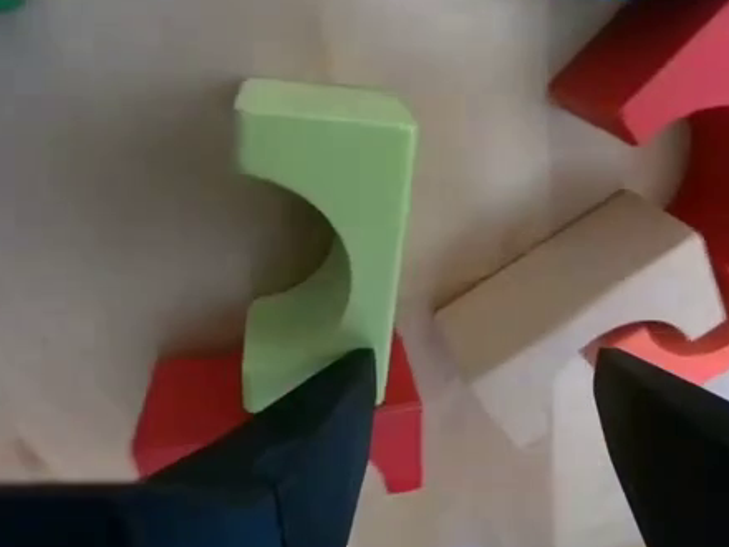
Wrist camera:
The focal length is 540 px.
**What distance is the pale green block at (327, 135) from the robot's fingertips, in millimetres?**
56

